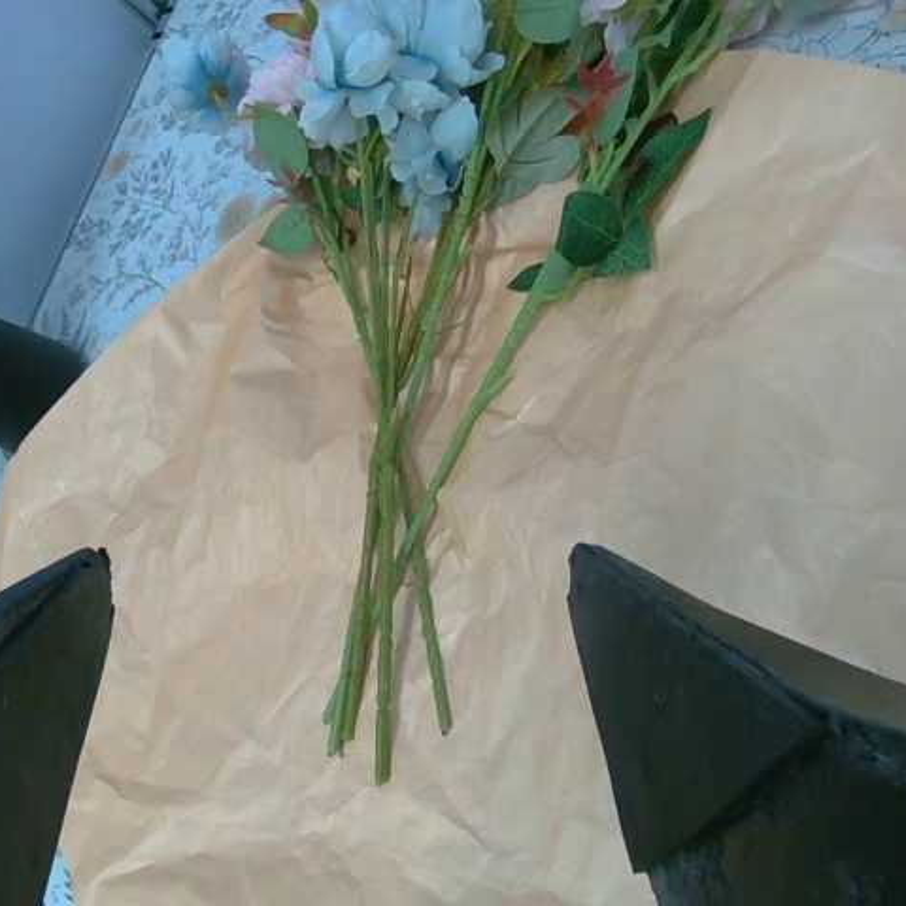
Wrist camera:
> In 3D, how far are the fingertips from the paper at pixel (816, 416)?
20.6 cm.
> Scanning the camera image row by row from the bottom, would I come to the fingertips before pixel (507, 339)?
Yes.
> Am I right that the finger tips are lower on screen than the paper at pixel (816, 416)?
Yes.
